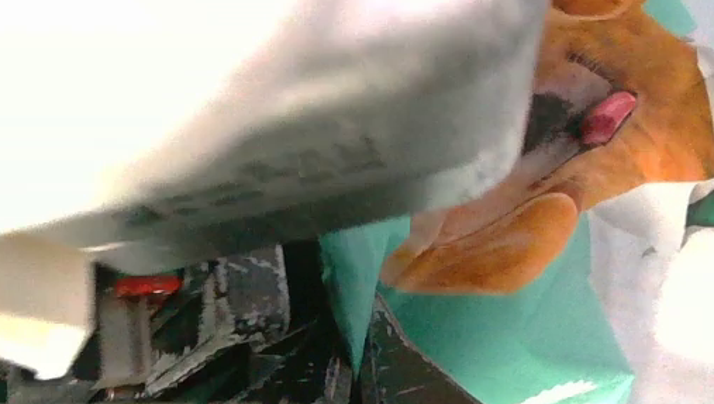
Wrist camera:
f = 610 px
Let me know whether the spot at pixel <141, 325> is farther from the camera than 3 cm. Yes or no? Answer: yes
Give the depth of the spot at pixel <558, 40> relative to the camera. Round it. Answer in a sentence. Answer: The spot at pixel <558, 40> has a depth from the camera of 17 cm.
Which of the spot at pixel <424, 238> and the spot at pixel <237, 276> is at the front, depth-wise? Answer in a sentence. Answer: Comparing how far the spot at pixel <424, 238> and the spot at pixel <237, 276> are from the camera, the nearer is the spot at pixel <237, 276>.
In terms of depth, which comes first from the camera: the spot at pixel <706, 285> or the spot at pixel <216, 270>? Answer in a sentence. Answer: Of the two, the spot at pixel <706, 285> and the spot at pixel <216, 270>, the one nearest the camera is the spot at pixel <216, 270>.
